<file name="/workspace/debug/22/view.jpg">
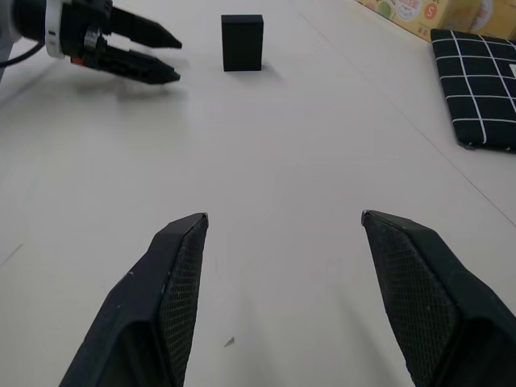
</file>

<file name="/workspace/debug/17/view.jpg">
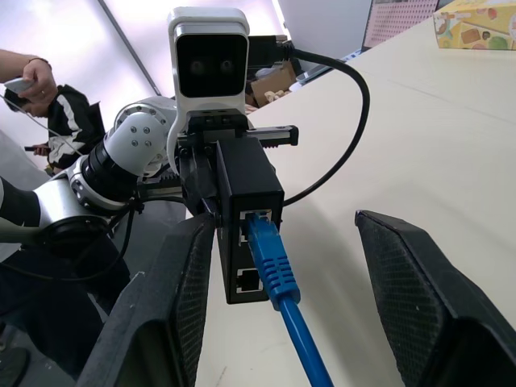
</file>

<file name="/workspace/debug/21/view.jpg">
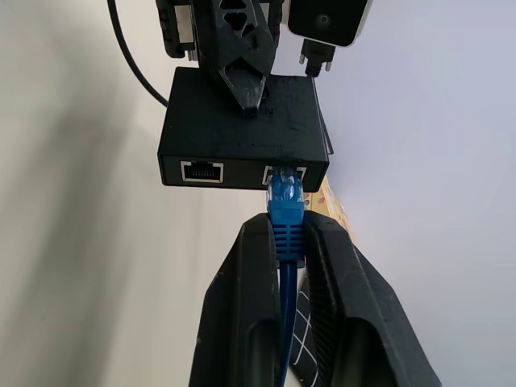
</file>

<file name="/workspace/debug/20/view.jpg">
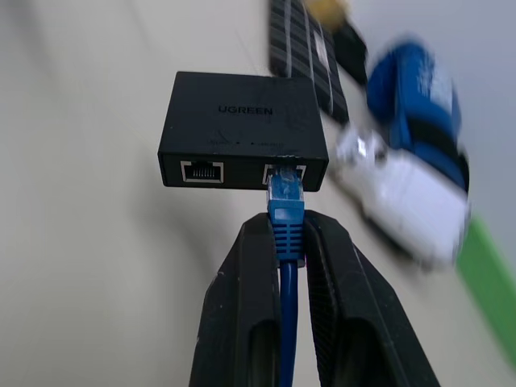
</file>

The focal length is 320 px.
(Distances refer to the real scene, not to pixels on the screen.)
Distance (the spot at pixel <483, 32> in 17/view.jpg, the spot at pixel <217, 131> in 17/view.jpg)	558 millimetres
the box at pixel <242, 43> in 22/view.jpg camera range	358 millimetres
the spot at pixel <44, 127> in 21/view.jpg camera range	206 millimetres
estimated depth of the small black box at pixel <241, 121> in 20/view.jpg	114 millimetres
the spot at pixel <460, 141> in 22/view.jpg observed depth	309 millimetres
